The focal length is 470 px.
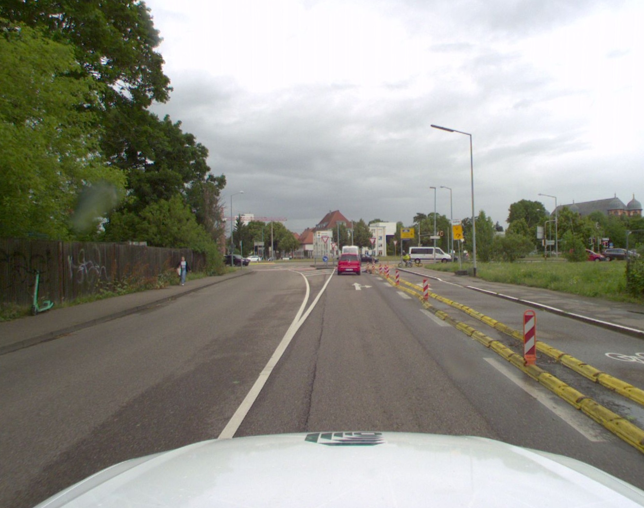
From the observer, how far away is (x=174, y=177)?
130 ft

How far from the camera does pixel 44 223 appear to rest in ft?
37.4

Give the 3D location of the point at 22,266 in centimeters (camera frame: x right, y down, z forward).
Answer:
(-831, 33, 1335)

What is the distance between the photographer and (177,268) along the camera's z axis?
81.9ft

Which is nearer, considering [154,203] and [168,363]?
[168,363]

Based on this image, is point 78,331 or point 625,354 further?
point 78,331

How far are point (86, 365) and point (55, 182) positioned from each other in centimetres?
428

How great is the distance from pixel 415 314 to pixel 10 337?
8543mm

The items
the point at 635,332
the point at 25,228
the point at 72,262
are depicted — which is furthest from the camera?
the point at 72,262

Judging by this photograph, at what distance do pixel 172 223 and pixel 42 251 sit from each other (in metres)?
22.9

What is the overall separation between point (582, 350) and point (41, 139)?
32.5ft

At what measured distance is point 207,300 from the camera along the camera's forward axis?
1742 cm

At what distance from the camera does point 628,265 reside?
13.4 metres

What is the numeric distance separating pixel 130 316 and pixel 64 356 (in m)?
5.80

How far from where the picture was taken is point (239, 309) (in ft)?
46.1

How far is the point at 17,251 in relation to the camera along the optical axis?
1303 cm

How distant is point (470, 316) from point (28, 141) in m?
9.84

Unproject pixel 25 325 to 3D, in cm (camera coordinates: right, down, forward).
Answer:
(-672, 160, 1089)

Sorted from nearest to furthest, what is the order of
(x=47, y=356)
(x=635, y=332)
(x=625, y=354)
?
(x=625, y=354) → (x=47, y=356) → (x=635, y=332)

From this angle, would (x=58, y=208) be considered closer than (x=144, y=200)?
Yes

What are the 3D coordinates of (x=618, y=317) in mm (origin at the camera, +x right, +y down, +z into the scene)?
(6388, 1354, 9979)

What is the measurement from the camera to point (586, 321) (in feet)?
33.0

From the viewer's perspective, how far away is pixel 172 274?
27.7 m
